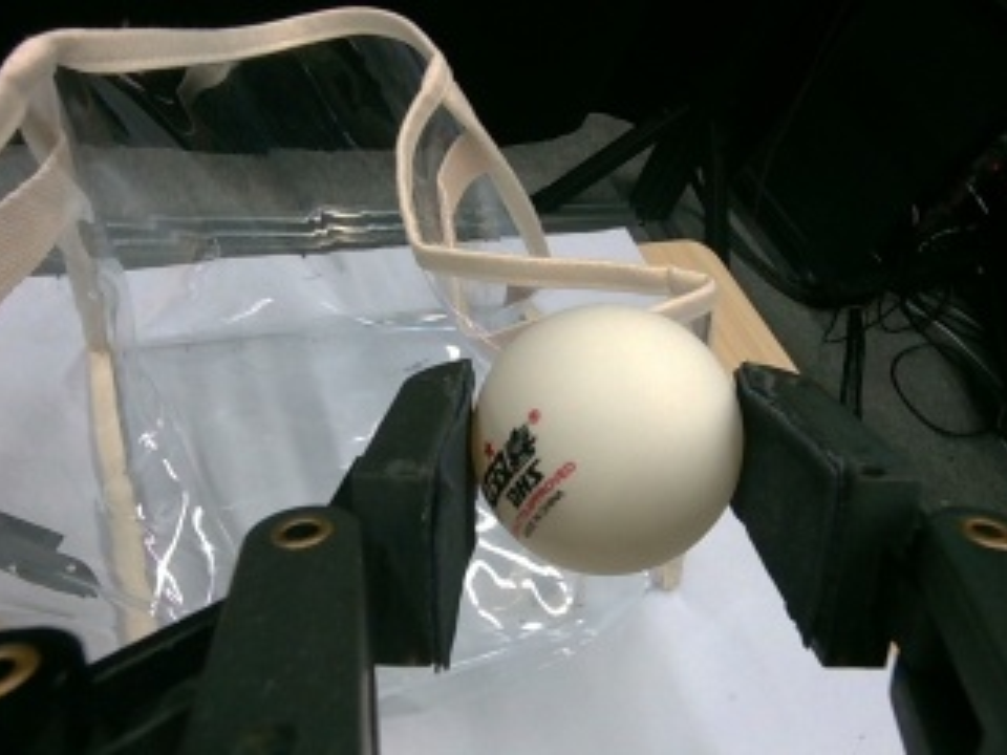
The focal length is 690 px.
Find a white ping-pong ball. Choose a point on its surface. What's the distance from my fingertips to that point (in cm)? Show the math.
Where the fingertips would meet: pixel (603, 416), depth ≈ 11.2 cm
White ping-pong ball: pixel (608, 438), depth ≈ 8.2 cm
Forward = object depth − fingertip depth = 8.2 − 11.2 = -3.0 cm
Right of the fingertips ≈ -0.2 cm
Down from the fingertips ≈ 0.1 cm
Distance = √(forward² + right² + down²) = √((-3.0)² + (-0.2)² + 0.1²) = 3.0 cm
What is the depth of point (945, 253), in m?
1.745
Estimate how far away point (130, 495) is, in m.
0.305
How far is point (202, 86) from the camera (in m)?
0.240
